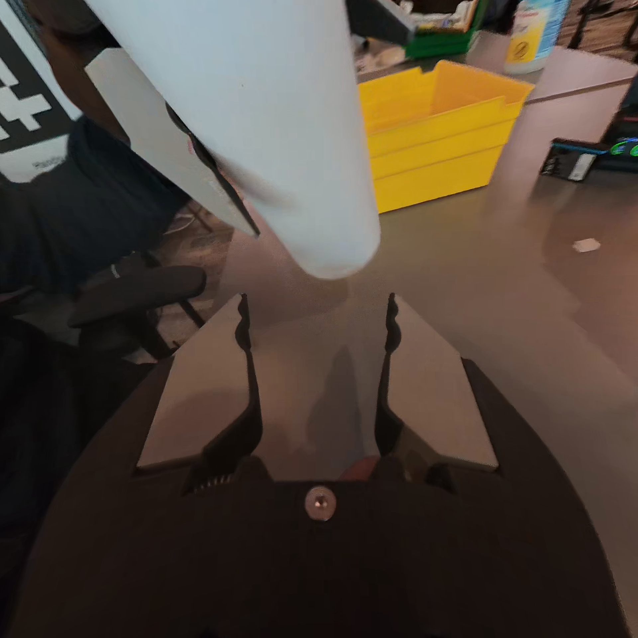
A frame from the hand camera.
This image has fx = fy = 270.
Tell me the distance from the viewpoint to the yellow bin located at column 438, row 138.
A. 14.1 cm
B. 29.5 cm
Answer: B
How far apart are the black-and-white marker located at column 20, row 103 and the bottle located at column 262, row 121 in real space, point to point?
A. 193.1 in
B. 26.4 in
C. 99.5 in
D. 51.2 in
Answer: B
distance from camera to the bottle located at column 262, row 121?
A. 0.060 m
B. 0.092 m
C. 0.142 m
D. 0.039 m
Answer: B
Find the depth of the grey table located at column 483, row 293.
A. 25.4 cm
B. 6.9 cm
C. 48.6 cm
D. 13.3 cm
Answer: A
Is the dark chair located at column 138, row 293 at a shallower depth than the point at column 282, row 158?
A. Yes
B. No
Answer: B
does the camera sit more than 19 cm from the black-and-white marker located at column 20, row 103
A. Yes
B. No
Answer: A
